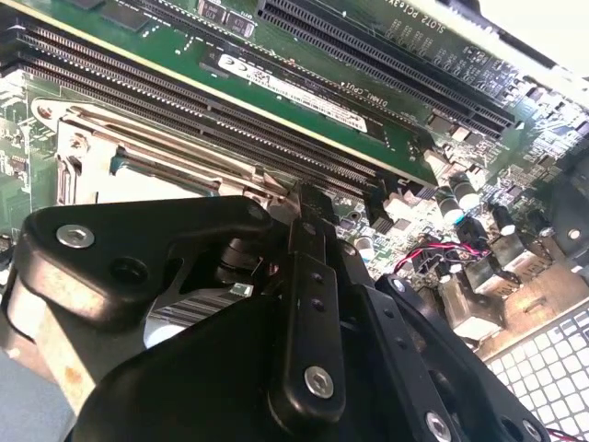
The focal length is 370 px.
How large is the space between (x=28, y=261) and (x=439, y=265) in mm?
157

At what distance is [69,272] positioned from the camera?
65 mm

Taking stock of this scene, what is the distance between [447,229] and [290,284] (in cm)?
10.4

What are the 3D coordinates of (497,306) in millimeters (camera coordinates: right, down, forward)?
(97, 41, 172)

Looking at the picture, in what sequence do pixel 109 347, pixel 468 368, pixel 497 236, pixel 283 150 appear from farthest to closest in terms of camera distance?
pixel 497 236 > pixel 283 150 > pixel 468 368 > pixel 109 347

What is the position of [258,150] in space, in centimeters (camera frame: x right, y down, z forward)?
(-1.3, -2.6, 13.7)

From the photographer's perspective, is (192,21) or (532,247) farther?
(532,247)

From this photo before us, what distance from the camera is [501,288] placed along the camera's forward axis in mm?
168

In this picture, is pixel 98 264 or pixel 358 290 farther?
pixel 358 290

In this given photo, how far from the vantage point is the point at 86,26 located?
0.280 ft

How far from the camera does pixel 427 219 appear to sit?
0.527 ft

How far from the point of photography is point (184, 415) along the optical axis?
5.5cm

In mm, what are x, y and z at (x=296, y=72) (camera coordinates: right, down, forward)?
(1, -48, 118)

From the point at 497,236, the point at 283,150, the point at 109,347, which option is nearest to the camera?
the point at 109,347

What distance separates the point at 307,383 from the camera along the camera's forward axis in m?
0.063

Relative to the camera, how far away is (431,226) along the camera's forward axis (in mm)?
163

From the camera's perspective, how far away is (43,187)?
15.4 cm

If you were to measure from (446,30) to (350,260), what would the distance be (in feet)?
0.251

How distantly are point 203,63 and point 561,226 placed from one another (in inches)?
6.07

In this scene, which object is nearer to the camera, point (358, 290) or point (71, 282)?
point (71, 282)

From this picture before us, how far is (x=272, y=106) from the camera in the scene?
0.098m

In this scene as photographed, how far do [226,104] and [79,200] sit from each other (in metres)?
0.078

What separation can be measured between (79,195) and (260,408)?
12.7 centimetres
